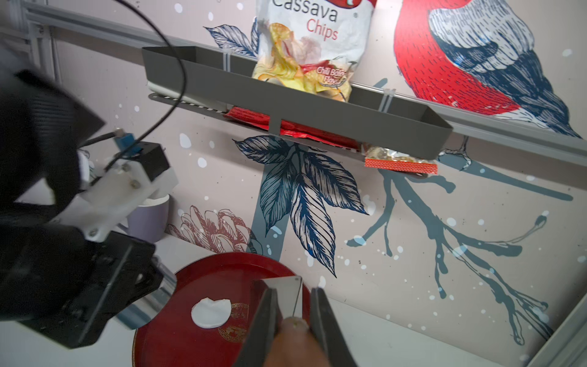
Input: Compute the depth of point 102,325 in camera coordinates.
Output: 136 mm
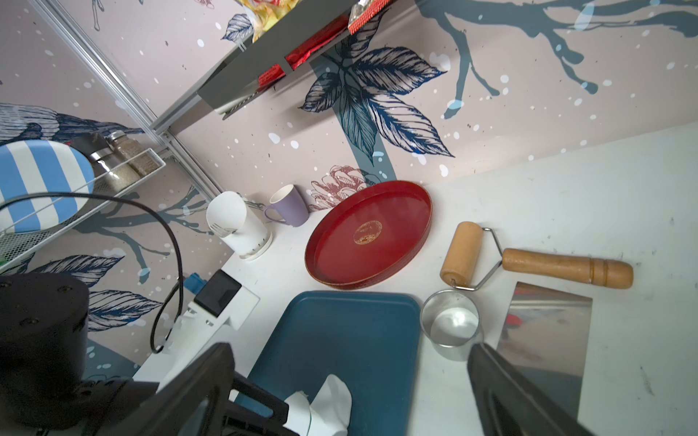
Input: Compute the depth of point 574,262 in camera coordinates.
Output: 277 mm
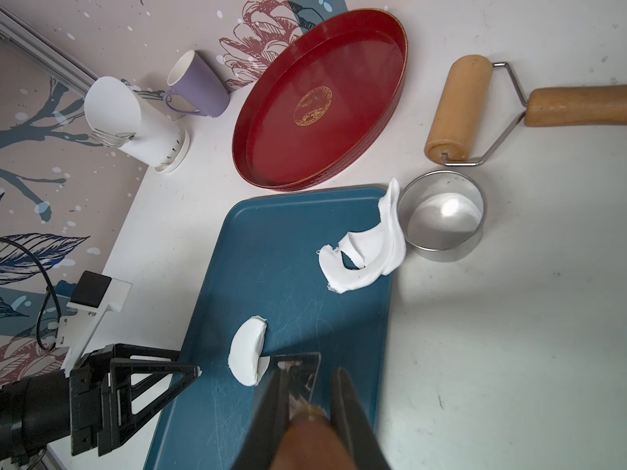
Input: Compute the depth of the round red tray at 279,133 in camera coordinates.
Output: 438 mm
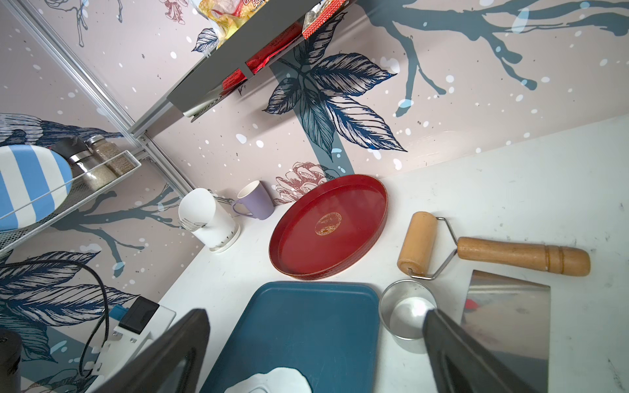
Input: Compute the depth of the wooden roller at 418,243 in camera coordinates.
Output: 323 mm
